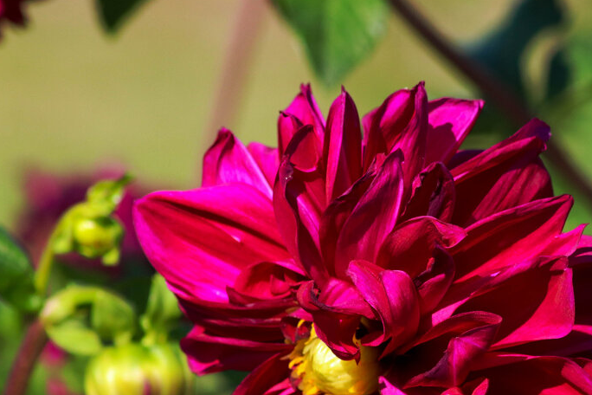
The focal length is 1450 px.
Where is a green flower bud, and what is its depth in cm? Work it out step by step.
Pixel: (139, 386)
Edges: (84, 386), (192, 386)
Size in the image = 192 - 84 = 108 px
Actual size ≈ 2.3 cm
Distance from the camera = focal length * actual size / size in the image = 1450 * 2.3 / 108 = 30.9 cm
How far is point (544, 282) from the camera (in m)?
0.253
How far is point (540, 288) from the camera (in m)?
0.253
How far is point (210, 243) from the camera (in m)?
0.269
